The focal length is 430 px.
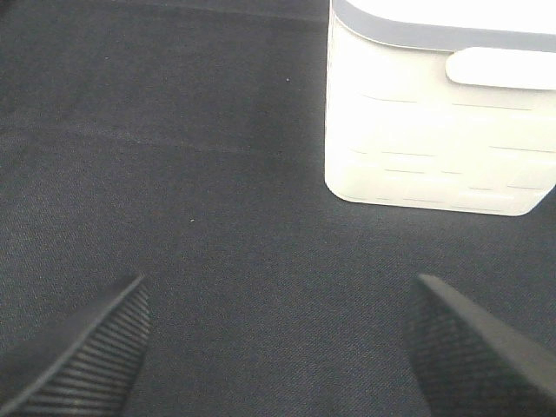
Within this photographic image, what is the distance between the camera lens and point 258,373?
0.335 metres

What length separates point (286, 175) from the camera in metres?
0.454

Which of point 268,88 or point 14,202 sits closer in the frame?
point 14,202

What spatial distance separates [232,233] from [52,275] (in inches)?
6.23

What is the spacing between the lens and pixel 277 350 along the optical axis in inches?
13.61

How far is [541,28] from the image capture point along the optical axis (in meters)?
0.249

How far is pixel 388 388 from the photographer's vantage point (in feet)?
1.083

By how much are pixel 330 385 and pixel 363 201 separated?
17.1 cm

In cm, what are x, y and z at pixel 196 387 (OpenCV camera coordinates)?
(-6.1, 14.6, 32.8)

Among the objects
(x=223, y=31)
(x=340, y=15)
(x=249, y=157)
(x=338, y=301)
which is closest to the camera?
(x=340, y=15)

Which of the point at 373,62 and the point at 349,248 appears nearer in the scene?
the point at 373,62

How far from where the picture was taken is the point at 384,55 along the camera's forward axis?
0.271m

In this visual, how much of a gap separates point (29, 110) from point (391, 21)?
425 mm

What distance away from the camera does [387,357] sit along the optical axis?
0.344 meters

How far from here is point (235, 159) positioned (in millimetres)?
465

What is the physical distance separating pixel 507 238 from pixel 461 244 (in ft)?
0.152

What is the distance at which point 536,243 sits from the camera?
1.359ft

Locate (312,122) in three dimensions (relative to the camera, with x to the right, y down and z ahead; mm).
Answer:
(40, -83, 502)

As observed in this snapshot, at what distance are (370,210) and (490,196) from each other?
108 millimetres

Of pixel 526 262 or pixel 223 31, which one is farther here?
pixel 223 31

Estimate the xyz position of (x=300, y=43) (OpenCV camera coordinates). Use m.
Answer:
(0.030, -0.202, 0.588)

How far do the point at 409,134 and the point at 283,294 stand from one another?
169 mm

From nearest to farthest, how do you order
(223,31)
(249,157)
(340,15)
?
1. (340,15)
2. (249,157)
3. (223,31)
